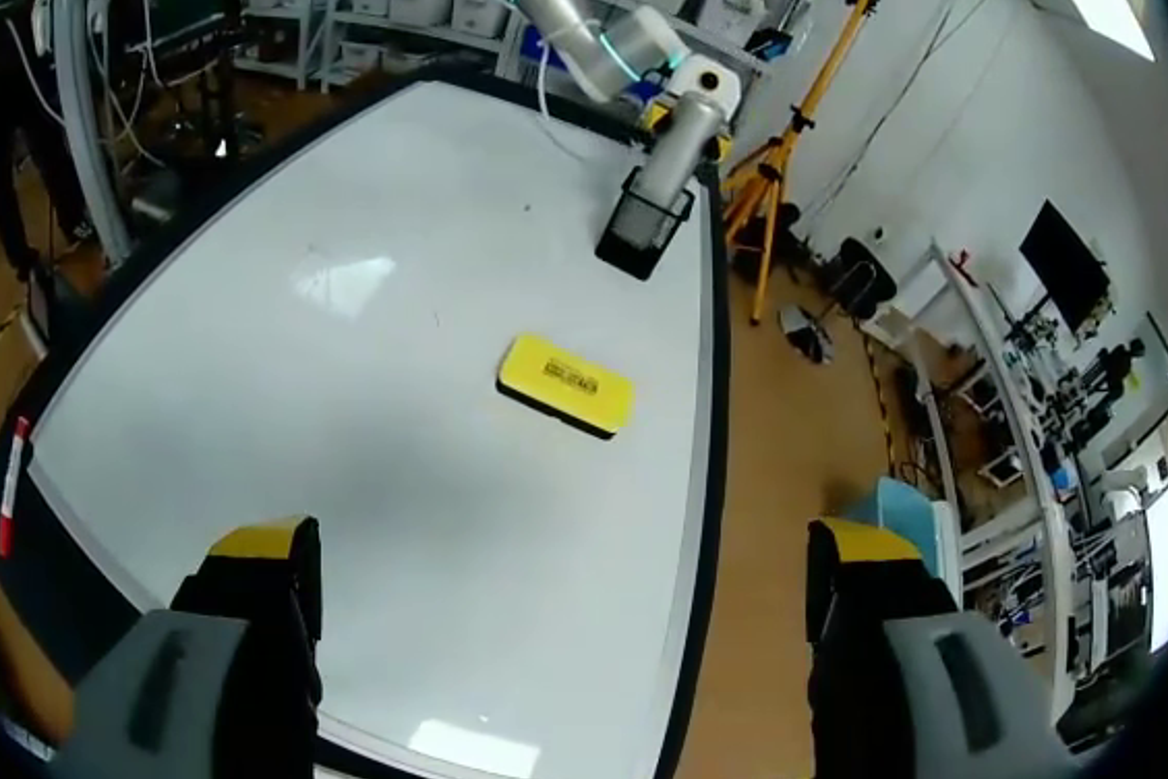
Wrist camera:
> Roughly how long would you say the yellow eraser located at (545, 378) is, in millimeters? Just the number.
110
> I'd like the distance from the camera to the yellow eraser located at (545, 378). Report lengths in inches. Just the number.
13.8
